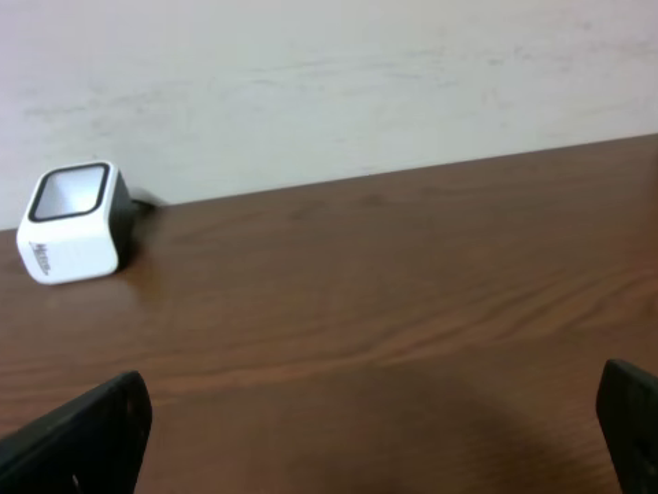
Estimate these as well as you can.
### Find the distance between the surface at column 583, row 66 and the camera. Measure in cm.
55.8 centimetres

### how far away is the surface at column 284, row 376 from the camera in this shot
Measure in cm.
32.3 centimetres

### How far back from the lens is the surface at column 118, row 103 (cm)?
55.0 centimetres

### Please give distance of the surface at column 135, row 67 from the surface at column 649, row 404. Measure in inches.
23.1 inches

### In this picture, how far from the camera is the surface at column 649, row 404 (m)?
0.074 metres

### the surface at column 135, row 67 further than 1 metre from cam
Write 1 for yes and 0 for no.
0

